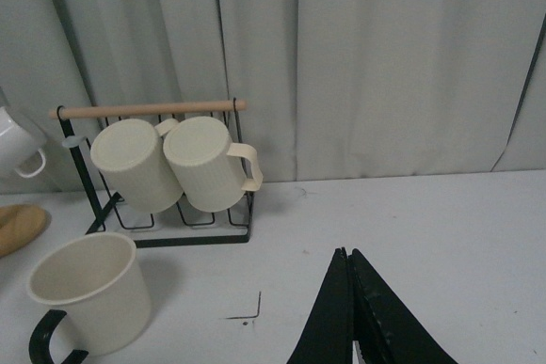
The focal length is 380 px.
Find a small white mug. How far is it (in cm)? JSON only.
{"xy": [22, 138], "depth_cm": 47.8}
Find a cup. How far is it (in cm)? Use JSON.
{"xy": [73, 289], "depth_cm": 39.1}
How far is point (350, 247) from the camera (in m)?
0.497
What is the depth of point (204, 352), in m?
0.369
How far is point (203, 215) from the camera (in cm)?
54.6
